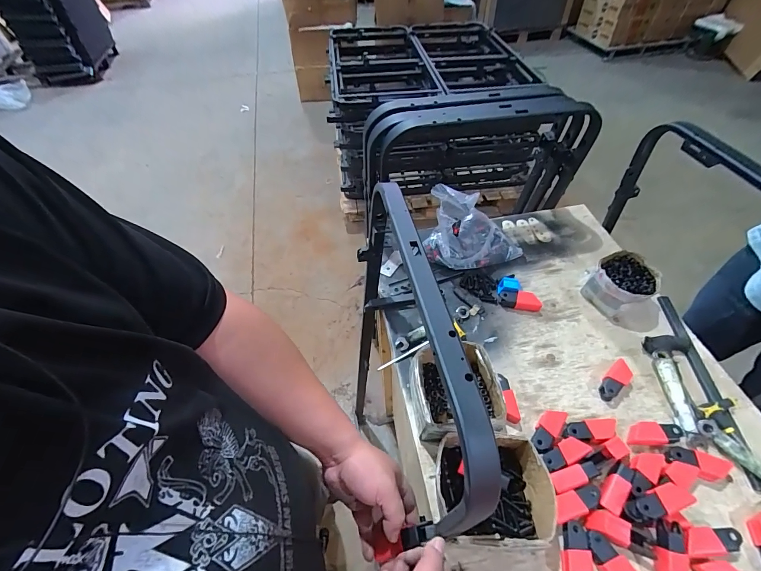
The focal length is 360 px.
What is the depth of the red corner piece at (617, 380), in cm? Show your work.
Edge pixels: (628, 366), (599, 395)
Physical span ~ 7.7 cm
Span in the image = sqrt((628 - 599)**2 + (395 - 366)**2) = 41 px
Distance = focal length * physical span / span in the image = 360 * 7.7 / 41 = 67.6 cm
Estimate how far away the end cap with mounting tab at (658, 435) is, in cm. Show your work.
Edge pixels: (627, 434), (684, 433)
Physical span ~ 9.6 cm
Span in the image = sqrt((684 - 627)**2 + (434 - 433)**2) = 57 px
Distance = focal length * physical span / span in the image = 360 * 9.6 / 57 = 60.6 cm
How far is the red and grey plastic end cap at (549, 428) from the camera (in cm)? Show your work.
Edge pixels: (555, 410), (540, 453)
Physical span ~ 7.9 cm
Span in the image = sqrt((555 - 540)**2 + (453 - 410)**2) = 46 px
Distance = focal length * physical span / span in the image = 360 * 7.9 / 46 = 61.8 cm
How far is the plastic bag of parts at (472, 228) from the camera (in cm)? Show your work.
Edge pixels: (424, 248), (521, 248)
Physical span ~ 23.9 cm
Span in the image = 521 - 424 = 97 px
Distance = focal length * physical span / span in the image = 360 * 23.9 / 97 = 88.7 cm
